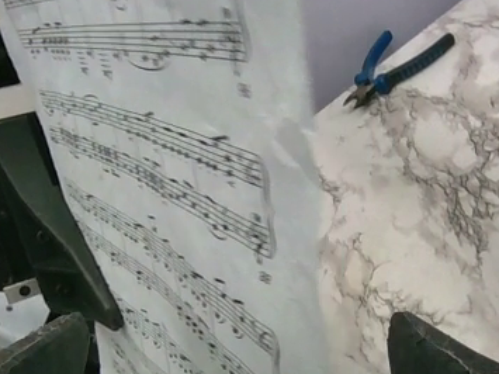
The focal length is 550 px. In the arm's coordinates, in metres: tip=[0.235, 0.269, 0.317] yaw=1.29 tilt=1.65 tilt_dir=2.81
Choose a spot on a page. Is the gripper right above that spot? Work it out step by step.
Page: at (149, 24)
Where the gripper would land: (234, 325)
Offset right in the picture ≈ 0.017 m, ignoring height (the point only appears left of the landing spot because of the viewpoint)
Offset up in the picture ≈ 0.042 m
Picture right, in the arm's axes = (cos(yaw), sin(yaw)) = (cos(1.29), sin(1.29)) = (0.277, 0.961)
Picture up, in the arm's axes = (-sin(yaw), cos(yaw)) = (-0.961, 0.277)
Move = offset right · picture right + offset up · picture up = 0.017 · (0.277, 0.961) + 0.042 · (-0.961, 0.277) = (-0.036, 0.028) m
Target = tip + move = (0.235, 0.269) + (-0.036, 0.028) = (0.199, 0.297) m
Length of the move = √((-0.036)² + 0.028²) = 0.046 m
Lined up (within 0.02 m)? 0.046 ≥ 0.02, so no
